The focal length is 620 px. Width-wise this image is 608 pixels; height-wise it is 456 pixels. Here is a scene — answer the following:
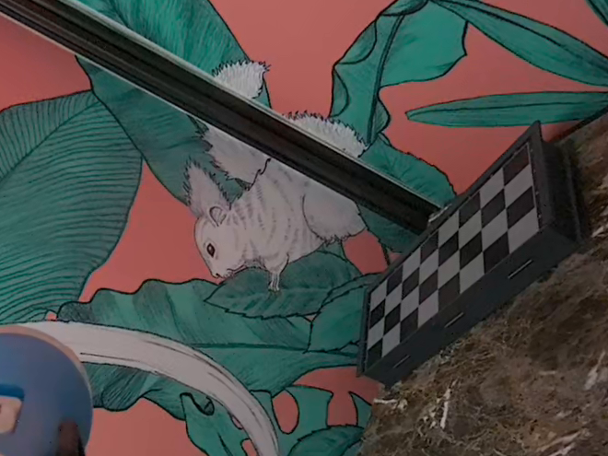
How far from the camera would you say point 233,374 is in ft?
2.349

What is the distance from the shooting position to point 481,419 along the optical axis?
1.832 ft

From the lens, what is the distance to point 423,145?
78.0cm

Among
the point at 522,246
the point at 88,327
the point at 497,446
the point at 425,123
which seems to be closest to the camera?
the point at 497,446

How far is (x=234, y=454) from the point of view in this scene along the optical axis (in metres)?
0.687

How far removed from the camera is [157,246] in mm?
725

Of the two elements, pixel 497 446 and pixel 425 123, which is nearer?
pixel 497 446

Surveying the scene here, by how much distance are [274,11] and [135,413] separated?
0.413m

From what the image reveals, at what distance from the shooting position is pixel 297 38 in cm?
70.9

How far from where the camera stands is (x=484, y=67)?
679mm

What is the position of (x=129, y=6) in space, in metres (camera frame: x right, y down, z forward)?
(-0.201, -0.227, 0.730)

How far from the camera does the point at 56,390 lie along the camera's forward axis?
155 mm

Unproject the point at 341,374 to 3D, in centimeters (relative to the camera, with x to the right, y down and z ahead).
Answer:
(4.2, 16.9, 77.5)

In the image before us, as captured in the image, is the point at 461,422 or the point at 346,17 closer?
the point at 461,422

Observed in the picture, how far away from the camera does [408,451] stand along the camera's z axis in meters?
0.621

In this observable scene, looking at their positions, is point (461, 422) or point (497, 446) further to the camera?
point (461, 422)

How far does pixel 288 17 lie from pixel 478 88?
0.638 feet

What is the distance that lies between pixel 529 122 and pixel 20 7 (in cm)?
55.7

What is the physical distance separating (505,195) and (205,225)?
315mm

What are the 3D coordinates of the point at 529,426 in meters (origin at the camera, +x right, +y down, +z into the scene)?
(0.165, 0.145, 0.512)

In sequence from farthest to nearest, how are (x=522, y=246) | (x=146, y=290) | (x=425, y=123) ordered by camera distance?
(x=425, y=123) → (x=146, y=290) → (x=522, y=246)

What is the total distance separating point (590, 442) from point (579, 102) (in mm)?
325

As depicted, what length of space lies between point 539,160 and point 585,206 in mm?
51
